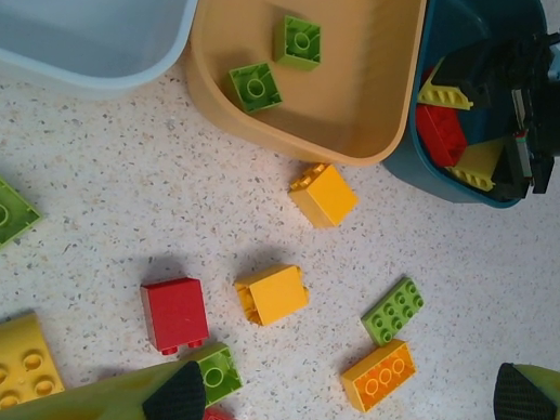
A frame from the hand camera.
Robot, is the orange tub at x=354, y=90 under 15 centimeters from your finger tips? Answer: No
